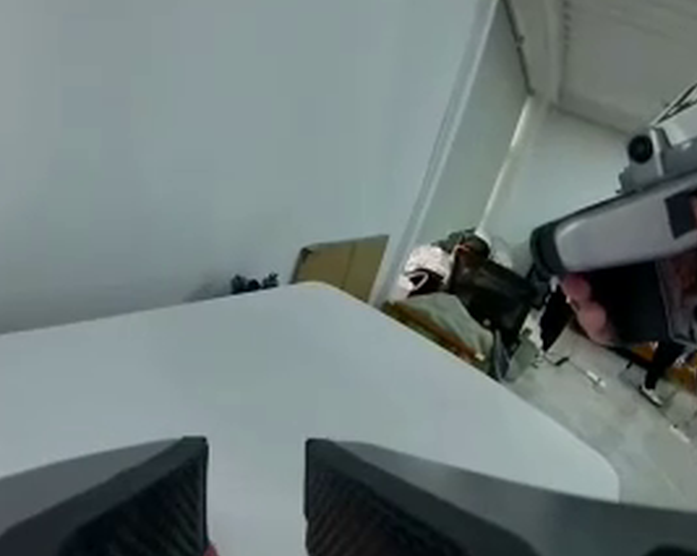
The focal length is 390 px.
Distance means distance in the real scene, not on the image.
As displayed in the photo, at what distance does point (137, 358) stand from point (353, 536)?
0.37 meters

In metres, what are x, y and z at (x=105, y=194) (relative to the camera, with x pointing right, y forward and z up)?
(-0.325, 0.457, 0.114)

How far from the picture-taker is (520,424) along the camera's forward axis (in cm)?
53.4

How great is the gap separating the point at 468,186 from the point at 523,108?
7.043 feet

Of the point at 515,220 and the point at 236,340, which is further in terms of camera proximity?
the point at 515,220

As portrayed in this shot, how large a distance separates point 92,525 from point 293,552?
25.8 centimetres

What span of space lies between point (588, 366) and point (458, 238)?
7.013 feet

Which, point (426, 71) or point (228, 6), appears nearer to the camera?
point (228, 6)

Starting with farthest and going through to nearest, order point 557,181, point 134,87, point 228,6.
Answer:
point 557,181
point 228,6
point 134,87

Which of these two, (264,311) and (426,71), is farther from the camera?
(426,71)

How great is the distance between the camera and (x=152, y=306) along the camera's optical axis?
24.71 inches

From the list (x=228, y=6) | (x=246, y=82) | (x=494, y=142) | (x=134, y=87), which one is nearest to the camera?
(x=134, y=87)

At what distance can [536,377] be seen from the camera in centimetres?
373.3

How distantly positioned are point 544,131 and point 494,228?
4.751 ft

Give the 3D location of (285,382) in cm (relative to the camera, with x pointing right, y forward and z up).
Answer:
(-6.9, 43.9, -12.0)

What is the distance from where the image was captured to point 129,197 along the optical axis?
0.49 meters

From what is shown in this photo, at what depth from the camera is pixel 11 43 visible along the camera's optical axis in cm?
27.1

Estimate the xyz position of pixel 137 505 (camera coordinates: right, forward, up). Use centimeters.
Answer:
(-4.2, 6.8, -4.9)

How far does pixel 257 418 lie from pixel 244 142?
48.4cm

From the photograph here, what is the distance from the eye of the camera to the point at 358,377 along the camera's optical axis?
0.50 metres

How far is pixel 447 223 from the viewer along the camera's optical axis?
344.8 centimetres

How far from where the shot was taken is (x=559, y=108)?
4899mm

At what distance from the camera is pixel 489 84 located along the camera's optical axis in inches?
111.96
